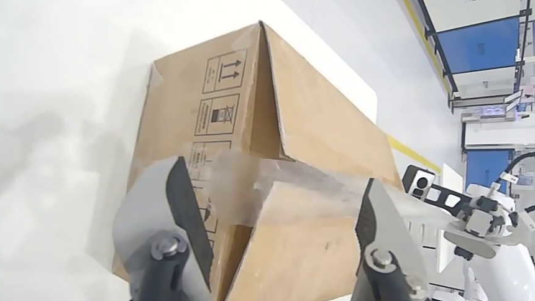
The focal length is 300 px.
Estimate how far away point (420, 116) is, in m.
3.575
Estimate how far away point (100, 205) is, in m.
0.290
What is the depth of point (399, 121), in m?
2.940
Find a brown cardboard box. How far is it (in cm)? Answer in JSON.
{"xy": [243, 90], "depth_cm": 22.8}
